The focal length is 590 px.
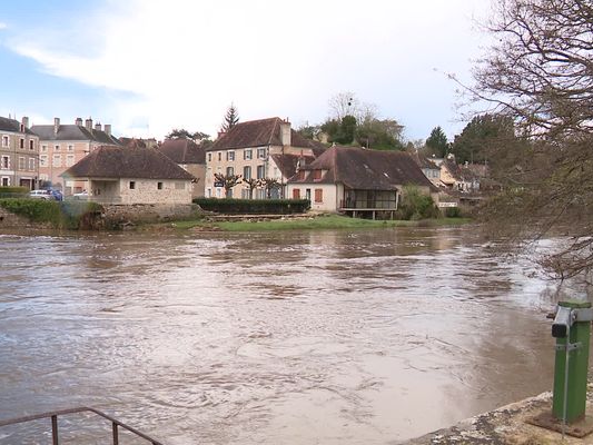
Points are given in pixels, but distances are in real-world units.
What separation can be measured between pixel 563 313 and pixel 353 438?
9.89ft

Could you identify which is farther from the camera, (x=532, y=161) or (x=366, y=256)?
(x=366, y=256)

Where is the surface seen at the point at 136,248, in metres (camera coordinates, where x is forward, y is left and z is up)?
(28.13, 7.65, -1.25)

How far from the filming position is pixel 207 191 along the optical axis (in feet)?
208

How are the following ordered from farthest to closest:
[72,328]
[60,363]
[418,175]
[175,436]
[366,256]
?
[418,175] → [366,256] → [72,328] → [60,363] → [175,436]

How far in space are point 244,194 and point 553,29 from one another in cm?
4853

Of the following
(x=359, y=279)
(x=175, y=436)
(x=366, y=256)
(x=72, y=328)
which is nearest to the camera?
(x=175, y=436)

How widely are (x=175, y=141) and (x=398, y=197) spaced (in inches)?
1100

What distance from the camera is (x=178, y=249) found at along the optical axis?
27.9 metres

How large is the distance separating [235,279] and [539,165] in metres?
10.5

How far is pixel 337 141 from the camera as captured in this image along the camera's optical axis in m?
68.7

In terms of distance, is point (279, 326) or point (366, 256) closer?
point (279, 326)

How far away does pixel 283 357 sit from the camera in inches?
382

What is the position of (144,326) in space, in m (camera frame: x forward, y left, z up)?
(11.85, 3.07, -2.09)

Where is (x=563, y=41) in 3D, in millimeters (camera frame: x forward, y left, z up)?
(9363, -4249, 2877)

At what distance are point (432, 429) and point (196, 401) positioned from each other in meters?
3.02

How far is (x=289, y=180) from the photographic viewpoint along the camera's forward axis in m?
52.2

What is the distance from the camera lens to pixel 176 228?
130 ft

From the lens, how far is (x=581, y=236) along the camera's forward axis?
10276 mm

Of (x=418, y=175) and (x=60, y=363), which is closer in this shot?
(x=60, y=363)

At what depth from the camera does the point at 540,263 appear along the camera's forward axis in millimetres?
11550

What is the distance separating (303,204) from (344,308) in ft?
113

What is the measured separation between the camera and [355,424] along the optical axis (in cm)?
695
